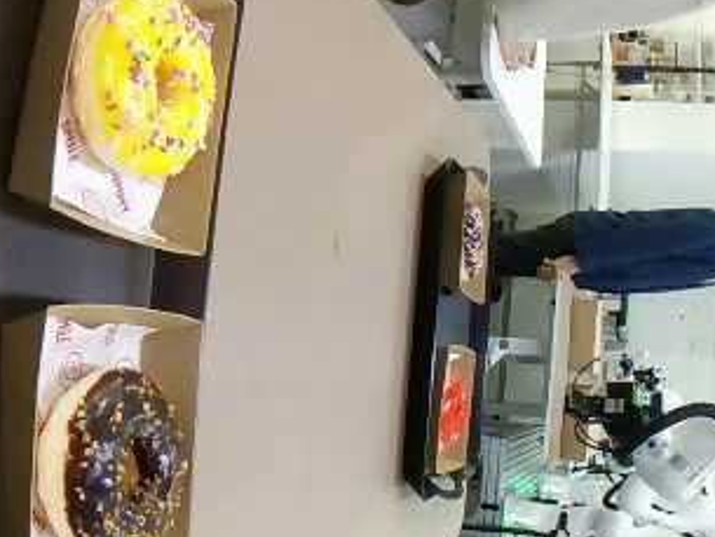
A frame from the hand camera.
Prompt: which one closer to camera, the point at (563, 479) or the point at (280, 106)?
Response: the point at (280, 106)

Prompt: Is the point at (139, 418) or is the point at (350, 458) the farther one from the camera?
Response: the point at (350, 458)

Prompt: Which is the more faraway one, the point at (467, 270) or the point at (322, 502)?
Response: the point at (467, 270)

